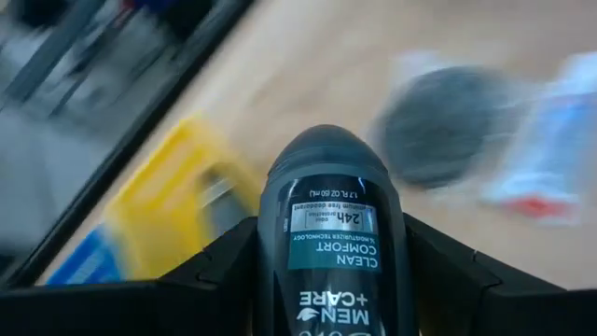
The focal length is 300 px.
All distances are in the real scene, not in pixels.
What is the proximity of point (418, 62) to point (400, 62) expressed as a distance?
15mm

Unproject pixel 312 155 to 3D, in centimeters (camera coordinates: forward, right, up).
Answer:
(9.0, 0.3, 0.5)

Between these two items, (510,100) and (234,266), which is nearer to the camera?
(234,266)

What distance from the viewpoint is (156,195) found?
0.28 m

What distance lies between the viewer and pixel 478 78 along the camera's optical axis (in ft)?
0.72

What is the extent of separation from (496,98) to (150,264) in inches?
11.31

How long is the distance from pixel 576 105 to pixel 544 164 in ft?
0.15

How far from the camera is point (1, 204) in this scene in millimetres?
1695

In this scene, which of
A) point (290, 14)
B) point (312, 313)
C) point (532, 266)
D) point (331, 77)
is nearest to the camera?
point (312, 313)

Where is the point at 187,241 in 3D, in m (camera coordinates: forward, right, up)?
(0.289, -0.110, -0.067)

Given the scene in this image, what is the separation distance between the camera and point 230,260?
0.07 metres

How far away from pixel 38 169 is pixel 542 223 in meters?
2.31

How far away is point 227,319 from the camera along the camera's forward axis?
2.58 inches

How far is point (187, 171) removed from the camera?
0.29 m

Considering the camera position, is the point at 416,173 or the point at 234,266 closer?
the point at 234,266

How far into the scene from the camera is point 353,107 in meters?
0.26

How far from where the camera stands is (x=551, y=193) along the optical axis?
176 millimetres

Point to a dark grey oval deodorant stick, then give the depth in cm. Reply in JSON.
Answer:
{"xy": [331, 233], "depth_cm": 7.5}
